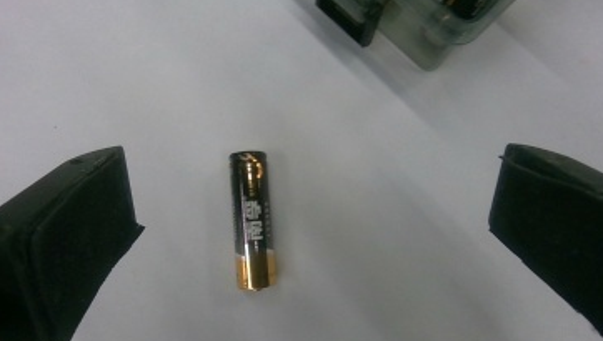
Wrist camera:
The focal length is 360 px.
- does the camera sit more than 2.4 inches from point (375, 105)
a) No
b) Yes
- b)
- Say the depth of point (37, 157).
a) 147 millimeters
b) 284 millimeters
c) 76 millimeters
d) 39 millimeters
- a)
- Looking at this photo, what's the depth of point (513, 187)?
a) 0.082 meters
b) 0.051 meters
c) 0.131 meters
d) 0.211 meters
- a)
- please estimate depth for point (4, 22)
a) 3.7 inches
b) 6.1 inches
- b)
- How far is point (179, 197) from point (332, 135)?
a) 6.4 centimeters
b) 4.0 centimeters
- a)
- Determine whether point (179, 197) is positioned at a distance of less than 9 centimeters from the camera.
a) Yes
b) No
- b)
